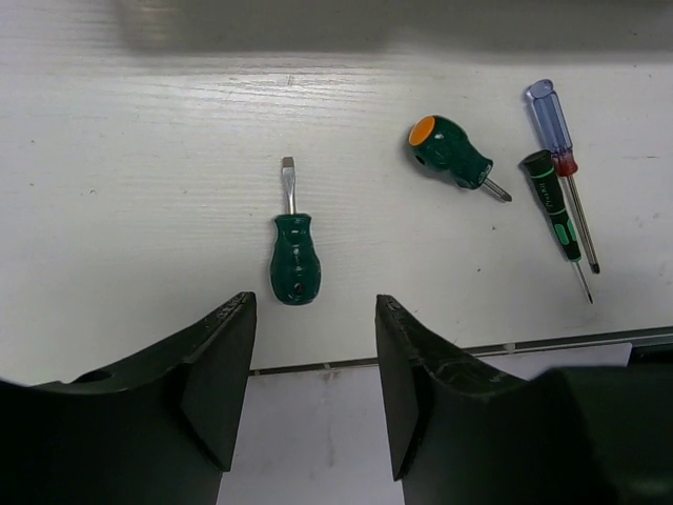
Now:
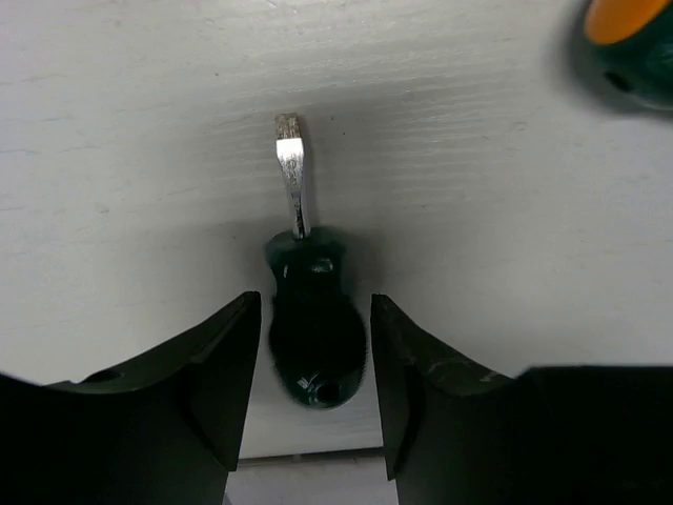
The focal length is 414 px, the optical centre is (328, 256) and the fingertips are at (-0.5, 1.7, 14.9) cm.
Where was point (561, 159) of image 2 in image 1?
[404, 194]
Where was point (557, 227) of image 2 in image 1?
[405, 227]
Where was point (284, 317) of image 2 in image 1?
[279, 253]
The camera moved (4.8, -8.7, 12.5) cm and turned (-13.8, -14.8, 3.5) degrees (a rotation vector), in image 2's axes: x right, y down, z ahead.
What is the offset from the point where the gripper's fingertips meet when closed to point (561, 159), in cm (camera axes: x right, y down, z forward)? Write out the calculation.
Match in image 1: (404, 194)
Lens distortion: small
With the camera's turn undone = (404, 194) rotated by (13.8, 14.8, -3.5) degrees = (526, 66)
Parallax in y = 66 − 159 = -93 px
Pixels from centre = 66 − 256 = -190 px
Depth = (focal length × move down − pixels from centre × move ahead) / parallax = (414 × (-8.7) − (-190) × 12.5) / (-93) = (-3601.8 − (-2375)) / (-93) = -1226.8 / (-93) = 13.2 cm
Right of the camera = (x − centre x) × depth / focal length = (561 − 328) × 13.2 / 414 = 7.4 cm
Down from the camera = (y − centre y) × depth / focal length = (159 − 256) × 13.2 / 414 = -3.1 cm
Offset = (right, down, depth) − fingertips = (7.4, -3.1, 13.2) − (-0.5, 1.7, 14.9) = (7.9, -4.8, -1.7) cm
Would closing now pinch that exact spot? no
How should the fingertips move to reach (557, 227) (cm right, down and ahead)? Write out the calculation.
Match in image 1: (405, 227)
Lens distortion: small
With the camera's turn undone = (405, 227) rotated by (13.8, 14.8, -3.5) degrees = (526, 106)
Parallax in y = 106 − 227 = -121 px
Pixels from centre = 106 − 256 = -150 px
Depth = (focal length × move down − pixels from centre × move ahead) / parallax = (414 × (-8.7) − (-150) × 12.5) / (-121) = (-3601.8 − (-1875)) / (-121) = -1726.8 / (-121) = 14.3 cm
Right of the camera = (x − centre x) × depth / focal length = (557 − 328) × 14.3 / 414 = 7.9 cm
Down from the camera = (y − centre y) × depth / focal length = (227 − 256) × 14.3 / 414 = -1.0 cm
Offset = (right, down, depth) − fingertips = (7.9, -1.0, 14.3) − (-0.5, 1.7, 14.9) = (8.4, -2.7, -0.6) cm
Would closing now pinch that exact spot? no
